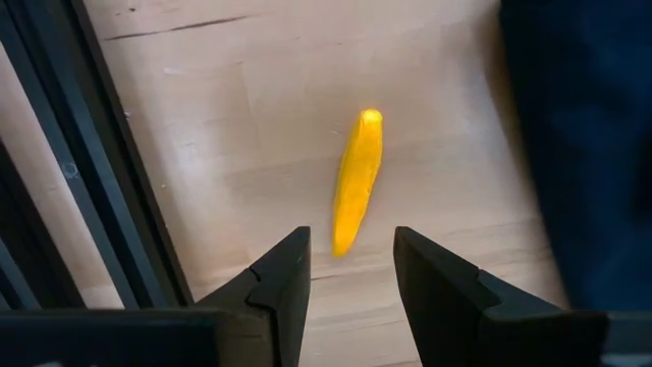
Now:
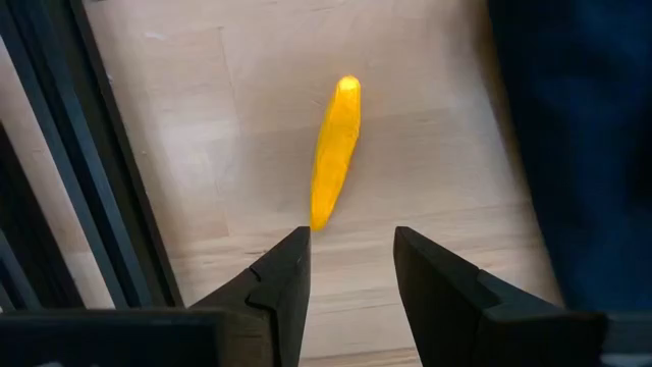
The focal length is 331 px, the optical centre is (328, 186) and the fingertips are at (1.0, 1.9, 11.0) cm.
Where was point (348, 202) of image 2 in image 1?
[369, 227]
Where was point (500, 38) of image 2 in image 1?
[513, 69]
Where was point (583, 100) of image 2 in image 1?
[593, 128]
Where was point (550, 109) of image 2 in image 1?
[562, 135]
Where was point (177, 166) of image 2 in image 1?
[198, 197]
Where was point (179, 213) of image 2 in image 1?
[200, 243]
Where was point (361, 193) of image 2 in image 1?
[381, 217]
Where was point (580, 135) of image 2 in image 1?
[590, 158]
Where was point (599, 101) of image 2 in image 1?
[608, 129]
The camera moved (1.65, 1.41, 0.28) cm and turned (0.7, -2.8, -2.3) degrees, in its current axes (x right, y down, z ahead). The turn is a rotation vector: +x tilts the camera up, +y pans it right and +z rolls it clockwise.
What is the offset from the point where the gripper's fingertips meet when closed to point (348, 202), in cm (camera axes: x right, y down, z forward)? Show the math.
In image 1: (369, 227)
Lens distortion: small
Without the rotation = (369, 227) rotated by (-0.7, 2.8, 2.3) degrees = (384, 233)
Parallax in x = 384 − 348 = 36 px
Pixels from centre = 384 − 328 = 56 px
Depth = (focal length × move right − pixels from centre × move ahead) / parallax = (331 × 1.65 − 56 × 0.28) / 36 = (546.15 − 15.68) / 36 = 530.47 / 36 = 14.7 cm
Right of the camera = (x − centre x) × depth / focal length = (348 − 328) × 14.7 / 331 = 0.9 cm
Down from the camera = (y − centre y) × depth / focal length = (202 − 186) × 14.7 / 331 = 0.7 cm
From the fingertips = (right, down, depth) − fingertips = (0.9, 0.7, 14.7) − (1.0, 1.9, 11.0) = (-0.1, -1.2, 3.7) cm
Between the fingers? no
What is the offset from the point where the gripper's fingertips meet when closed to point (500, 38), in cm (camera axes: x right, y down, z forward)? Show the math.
In image 1: (513, 69)
Lens distortion: small
Without the rotation = (513, 69) rotated by (-0.7, 2.8, 2.3) degrees = (539, 78)
Parallax in y = 78 − 38 = 40 px
Pixels from centre = 78 − 186 = -108 px
Depth = (focal length × move down − pixels from centre × move ahead) / parallax = (331 × 1.41 − (-108) × 0.28) / 40 = (466.71 − (-30.24)) / 40 = 496.95 / 40 = 12.4 cm
Right of the camera = (x − centre x) × depth / focal length = (500 − 328) × 12.4 / 331 = 6.4 cm
Down from the camera = (y − centre y) × depth / focal length = (38 − 186) × 12.4 / 331 = -5.5 cm
From the fingertips = (right, down, depth) − fingertips = (6.4, -5.5, 12.4) − (1.0, 1.9, 11.0) = (5.4, -7.4, 1.4) cm
Between the fingers? no
